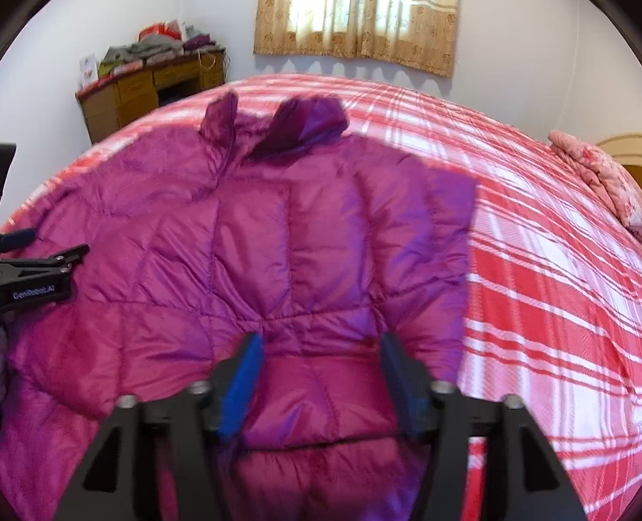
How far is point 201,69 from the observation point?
1.419 meters

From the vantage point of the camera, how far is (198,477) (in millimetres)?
35

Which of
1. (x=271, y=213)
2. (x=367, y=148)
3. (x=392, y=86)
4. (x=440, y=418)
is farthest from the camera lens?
(x=392, y=86)

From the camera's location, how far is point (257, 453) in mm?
72

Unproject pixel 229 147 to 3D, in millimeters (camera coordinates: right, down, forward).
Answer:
(-94, -118, 236)

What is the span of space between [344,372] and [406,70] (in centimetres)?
202.9

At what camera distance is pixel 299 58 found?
153.6cm

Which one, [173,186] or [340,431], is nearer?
[340,431]

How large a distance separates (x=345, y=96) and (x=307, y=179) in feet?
1.716

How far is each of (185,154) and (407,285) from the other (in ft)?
0.822

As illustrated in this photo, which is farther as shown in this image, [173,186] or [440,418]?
[173,186]

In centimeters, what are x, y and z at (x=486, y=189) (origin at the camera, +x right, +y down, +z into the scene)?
(20.3, -9.0, 26.0)

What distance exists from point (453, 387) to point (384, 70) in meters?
2.042

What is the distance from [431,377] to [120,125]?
178.0cm

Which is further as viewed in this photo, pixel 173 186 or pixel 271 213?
pixel 173 186

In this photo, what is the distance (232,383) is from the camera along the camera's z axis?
7.1 cm

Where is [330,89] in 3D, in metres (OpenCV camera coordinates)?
(0.028, -0.496, 0.625)

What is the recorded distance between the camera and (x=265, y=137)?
203mm

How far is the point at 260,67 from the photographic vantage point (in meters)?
1.650

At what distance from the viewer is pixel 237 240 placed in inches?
5.04

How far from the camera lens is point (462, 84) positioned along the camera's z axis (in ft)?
4.308

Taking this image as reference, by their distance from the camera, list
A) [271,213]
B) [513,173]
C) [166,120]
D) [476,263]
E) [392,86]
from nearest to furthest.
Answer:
1. [271,213]
2. [476,263]
3. [513,173]
4. [166,120]
5. [392,86]

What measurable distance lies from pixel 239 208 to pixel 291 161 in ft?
0.272
